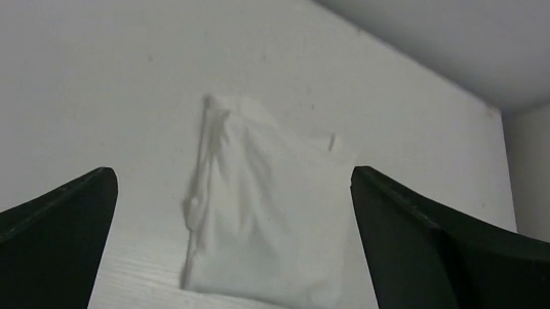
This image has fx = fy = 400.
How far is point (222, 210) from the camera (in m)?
0.49
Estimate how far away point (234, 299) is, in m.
0.46
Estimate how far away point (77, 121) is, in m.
0.44
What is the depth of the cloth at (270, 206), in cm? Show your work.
True size ≈ 22.9 cm
Edges: (254, 298), (285, 129)
Size in pixels = √((285 - 254)² + (298 - 129)²) = 172 px
Distance from the camera = focal length · true size / size in pixels = 400 · 22.9 / 172 = 53.3 cm
